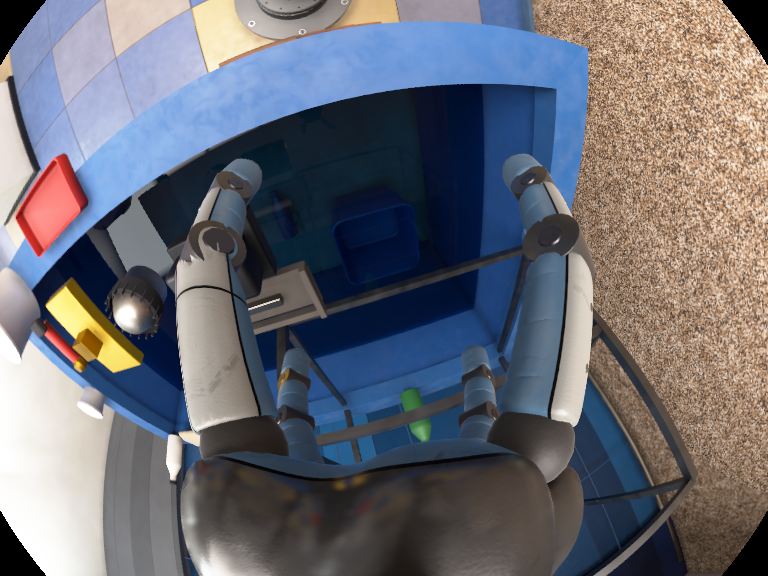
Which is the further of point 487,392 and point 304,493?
point 487,392

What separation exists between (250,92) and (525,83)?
41.3 cm

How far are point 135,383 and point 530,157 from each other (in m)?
1.339

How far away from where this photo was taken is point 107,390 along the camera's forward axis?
0.548 m

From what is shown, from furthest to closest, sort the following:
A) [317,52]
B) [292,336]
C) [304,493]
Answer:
[292,336] → [317,52] → [304,493]

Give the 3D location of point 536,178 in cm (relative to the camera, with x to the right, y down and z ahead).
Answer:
(5.3, -3.8, 7.7)

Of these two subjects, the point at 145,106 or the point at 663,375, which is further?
the point at 663,375

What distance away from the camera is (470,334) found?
1.011 m

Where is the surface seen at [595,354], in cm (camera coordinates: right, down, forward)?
(125.8, 39.5, 120.8)

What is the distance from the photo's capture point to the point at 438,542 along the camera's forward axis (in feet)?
0.060

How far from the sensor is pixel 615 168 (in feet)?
2.532

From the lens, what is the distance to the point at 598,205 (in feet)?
3.134

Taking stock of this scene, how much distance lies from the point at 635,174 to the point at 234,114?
1.318m

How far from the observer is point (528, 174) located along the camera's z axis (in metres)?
0.081

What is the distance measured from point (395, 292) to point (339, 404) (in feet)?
1.801

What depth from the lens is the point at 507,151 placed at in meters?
0.554

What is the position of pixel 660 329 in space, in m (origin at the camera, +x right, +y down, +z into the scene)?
(1.228, 0.184, 0.720)

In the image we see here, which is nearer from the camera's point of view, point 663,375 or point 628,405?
point 663,375

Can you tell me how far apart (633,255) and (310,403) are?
150.6cm

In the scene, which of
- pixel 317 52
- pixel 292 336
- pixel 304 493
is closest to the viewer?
pixel 304 493

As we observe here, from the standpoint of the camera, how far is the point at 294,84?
0.835ft

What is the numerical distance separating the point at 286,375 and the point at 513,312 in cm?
75.6

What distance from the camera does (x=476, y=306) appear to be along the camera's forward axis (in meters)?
1.092
